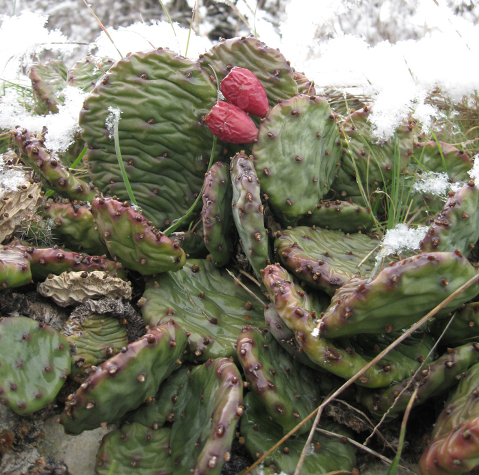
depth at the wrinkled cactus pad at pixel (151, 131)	36.3cm
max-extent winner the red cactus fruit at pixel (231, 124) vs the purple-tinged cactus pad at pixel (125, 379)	the purple-tinged cactus pad
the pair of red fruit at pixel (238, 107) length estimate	4.0cm
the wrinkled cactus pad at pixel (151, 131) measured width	7.1cm
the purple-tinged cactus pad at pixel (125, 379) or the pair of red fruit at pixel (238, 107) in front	the purple-tinged cactus pad
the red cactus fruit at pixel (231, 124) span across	1.9cm
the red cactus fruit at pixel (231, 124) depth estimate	34.6cm
